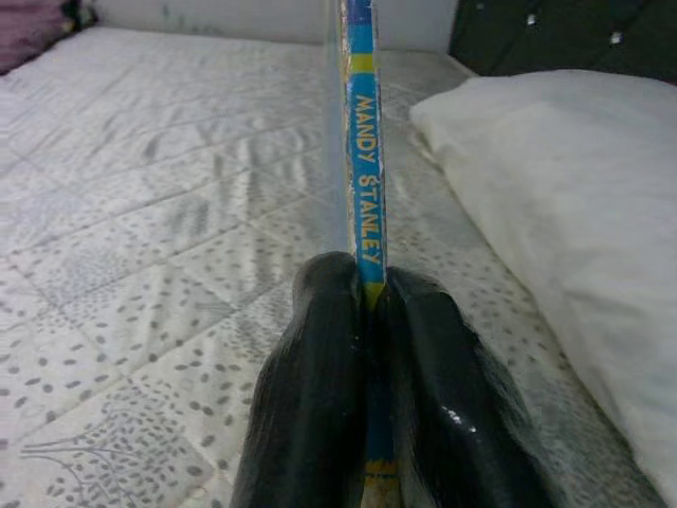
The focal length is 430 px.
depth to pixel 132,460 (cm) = 26.4
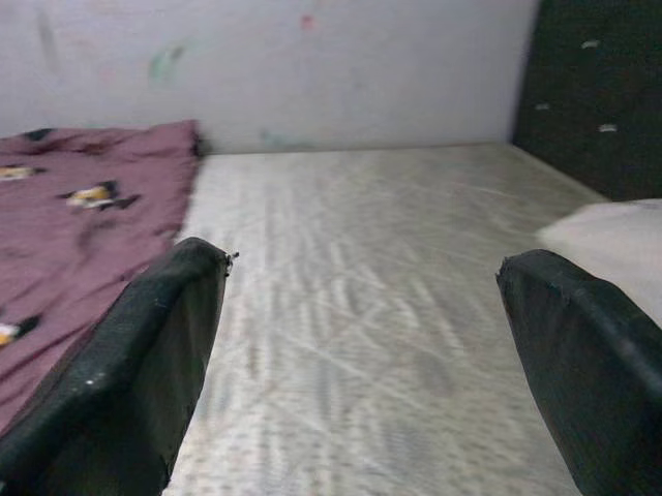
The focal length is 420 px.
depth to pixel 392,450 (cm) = 48.8
